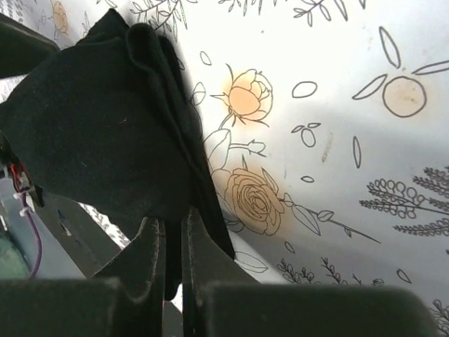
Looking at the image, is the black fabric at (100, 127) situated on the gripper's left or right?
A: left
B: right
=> A
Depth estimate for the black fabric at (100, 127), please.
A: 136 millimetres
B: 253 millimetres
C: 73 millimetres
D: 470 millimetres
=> A
